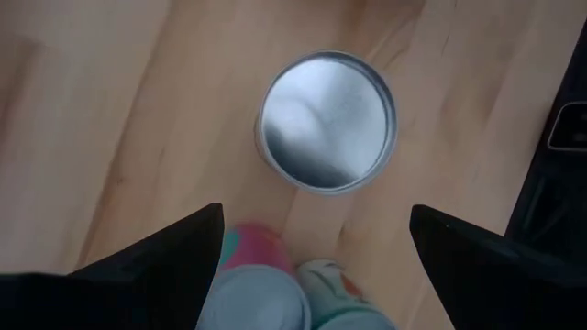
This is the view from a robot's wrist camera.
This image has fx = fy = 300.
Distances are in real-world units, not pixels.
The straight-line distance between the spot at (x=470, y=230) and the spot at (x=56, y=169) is 25.9 cm.
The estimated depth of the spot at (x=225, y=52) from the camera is 22.5 cm.
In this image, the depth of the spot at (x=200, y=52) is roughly 22.2 cm.
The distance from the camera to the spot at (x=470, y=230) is 8.2 cm.
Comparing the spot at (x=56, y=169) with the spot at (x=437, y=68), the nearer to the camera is the spot at (x=56, y=169).
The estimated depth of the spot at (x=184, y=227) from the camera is 8.1 cm.
